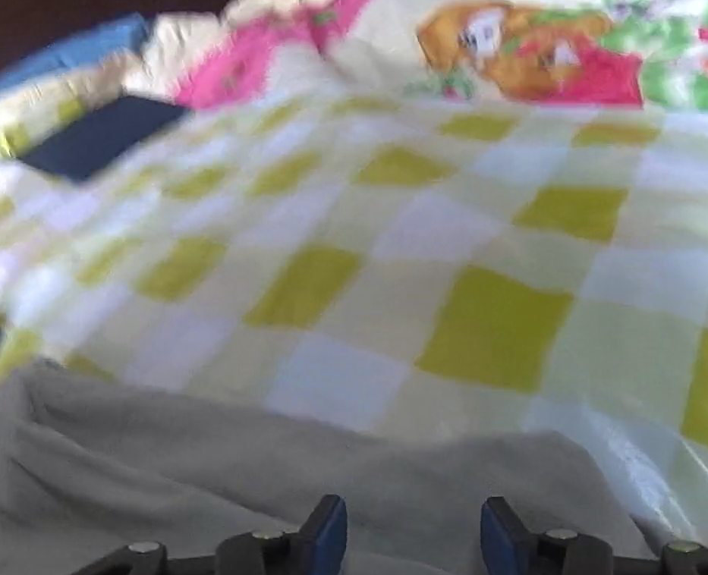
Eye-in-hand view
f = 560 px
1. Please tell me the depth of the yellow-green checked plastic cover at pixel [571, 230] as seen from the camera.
~11.0 in.
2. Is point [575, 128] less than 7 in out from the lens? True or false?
False.
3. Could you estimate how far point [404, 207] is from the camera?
~12.5 in.
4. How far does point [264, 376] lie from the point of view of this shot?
~10.1 in.
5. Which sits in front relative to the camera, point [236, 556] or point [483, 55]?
Point [236, 556].
